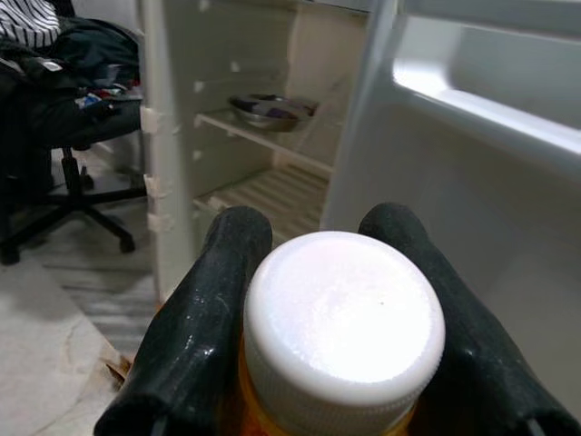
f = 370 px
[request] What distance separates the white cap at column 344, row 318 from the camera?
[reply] 5.6 cm
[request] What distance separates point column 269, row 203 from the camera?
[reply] 74.0 cm
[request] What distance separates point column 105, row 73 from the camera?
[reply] 110.0 cm
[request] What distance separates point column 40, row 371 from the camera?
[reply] 88.5 cm
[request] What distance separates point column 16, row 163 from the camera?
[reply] 97.2 cm
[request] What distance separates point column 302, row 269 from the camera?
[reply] 6.1 cm
